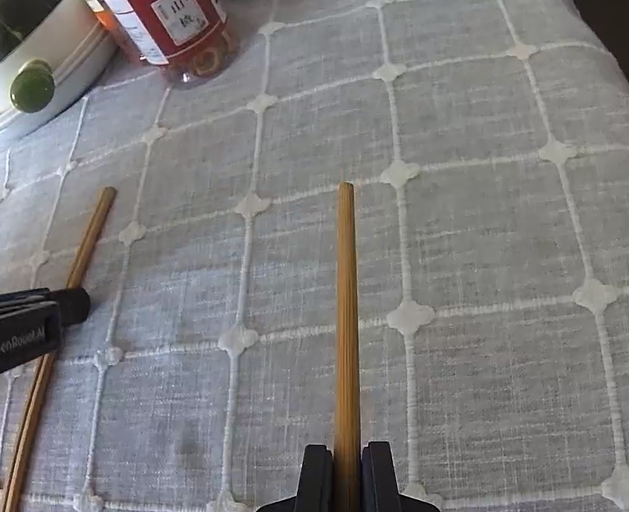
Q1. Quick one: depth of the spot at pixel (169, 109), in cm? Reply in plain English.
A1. About 31.6 centimeters.

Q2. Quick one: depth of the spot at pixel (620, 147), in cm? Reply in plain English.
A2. About 20.0 centimeters.

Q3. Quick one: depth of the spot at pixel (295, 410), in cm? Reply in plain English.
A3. About 19.1 centimeters.

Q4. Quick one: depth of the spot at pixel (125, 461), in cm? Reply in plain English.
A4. About 20.4 centimeters.

